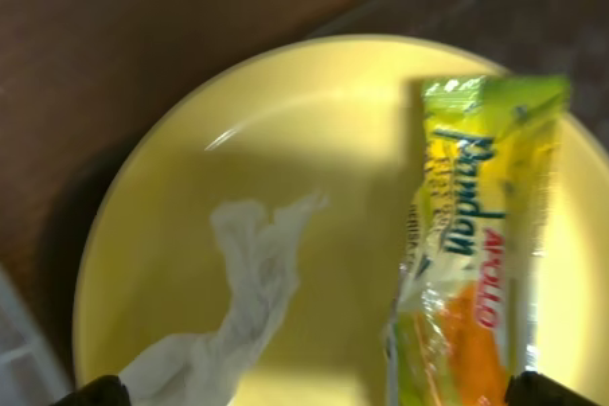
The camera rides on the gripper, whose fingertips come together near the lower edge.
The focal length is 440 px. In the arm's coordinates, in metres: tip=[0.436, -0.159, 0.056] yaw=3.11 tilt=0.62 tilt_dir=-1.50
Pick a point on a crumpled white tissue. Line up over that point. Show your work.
Crumpled white tissue: pixel (218, 342)
Where the gripper would land: (323, 366)
Gap right in the image ≈ -0.033 m
Gap up in the image ≈ 0.009 m
Image right, in the arm's axes = (cos(yaw), sin(yaw)) = (cos(3.11), sin(3.11)) = (-1.000, 0.032)
Image up, in the arm's axes = (-sin(yaw), cos(yaw)) = (-0.032, -1.000)
Move = gap right × image right + gap up × image up = -0.033 × (-1.000, 0.032) + 0.009 × (-0.032, -1.000) = (0.033, -0.010) m
Target = tip + move = (0.436, -0.159) + (0.033, -0.010) = (0.469, -0.169) m
Length of the move = √(0.033² + (-0.010)²) = 0.034 m
Already lined up (within 0.02 m)? 0.034 ≥ 0.02, so no
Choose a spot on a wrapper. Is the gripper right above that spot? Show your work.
Wrapper: pixel (472, 281)
Where the gripper would land: (323, 366)
Gap right in the image ≈ 0.048 m
Gap up in the image ≈ 0.029 m
Image right, in the arm's axes = (cos(yaw), sin(yaw)) = (cos(3.11), sin(3.11)) = (-1.000, 0.032)
Image up, in the arm's axes = (-sin(yaw), cos(yaw)) = (-0.032, -1.000)
Move = gap right × image right + gap up × image up = 0.048 × (-1.000, 0.032) + 0.029 × (-0.032, -1.000) = (-0.049, -0.027) m
Target = tip + move = (0.436, -0.159) + (-0.049, -0.027) = (0.387, -0.186) m
Length of the move = √((-0.049)² + (-0.027)²) = 0.056 m
Lined up (within 0.02 m)? 0.056 ≥ 0.02, so no
